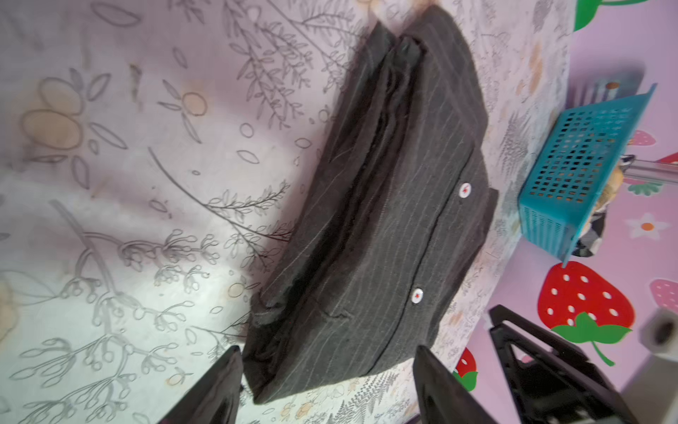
Give the distance from the end effector fingertips to the cloth at [389, 236]. Use centimetres. Round it. Number only. 8
